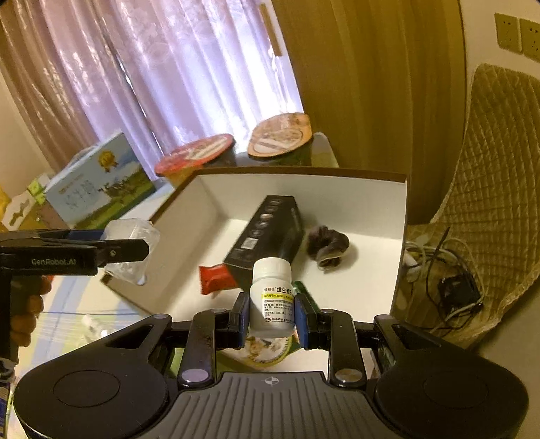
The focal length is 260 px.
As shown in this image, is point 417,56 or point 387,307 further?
point 417,56

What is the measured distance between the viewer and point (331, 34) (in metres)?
0.479

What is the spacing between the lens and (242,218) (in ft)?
1.543

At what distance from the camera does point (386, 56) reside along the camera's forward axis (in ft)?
1.651

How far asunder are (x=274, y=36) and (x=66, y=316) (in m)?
1.031

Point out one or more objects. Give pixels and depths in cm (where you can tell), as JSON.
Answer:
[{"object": "case", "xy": [130, 230]}, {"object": "black carton", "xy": [268, 233], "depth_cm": 31.6}, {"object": "dark hair scrunchie", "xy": [326, 247], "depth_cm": 32.8}, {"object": "red snack packet", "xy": [216, 278], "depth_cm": 36.3}, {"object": "green packet", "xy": [303, 288]}, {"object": "white pill bottle", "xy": [272, 295], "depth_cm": 12.5}]

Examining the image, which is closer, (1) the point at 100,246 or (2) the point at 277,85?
(1) the point at 100,246

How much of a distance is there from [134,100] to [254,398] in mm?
1612

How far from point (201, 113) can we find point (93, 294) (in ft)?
3.999

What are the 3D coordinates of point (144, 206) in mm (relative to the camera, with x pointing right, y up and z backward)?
(-336, 40, -646)

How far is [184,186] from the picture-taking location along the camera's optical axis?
1.354 feet

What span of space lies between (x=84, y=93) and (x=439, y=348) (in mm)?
1845

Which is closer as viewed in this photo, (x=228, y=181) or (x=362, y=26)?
(x=228, y=181)

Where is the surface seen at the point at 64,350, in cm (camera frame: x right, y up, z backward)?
(-42.2, -25.7, -36.0)

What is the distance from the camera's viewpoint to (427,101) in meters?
0.574

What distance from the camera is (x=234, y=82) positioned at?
1.257m

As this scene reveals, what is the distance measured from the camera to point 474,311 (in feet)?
1.551

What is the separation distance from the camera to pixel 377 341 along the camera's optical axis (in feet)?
0.253
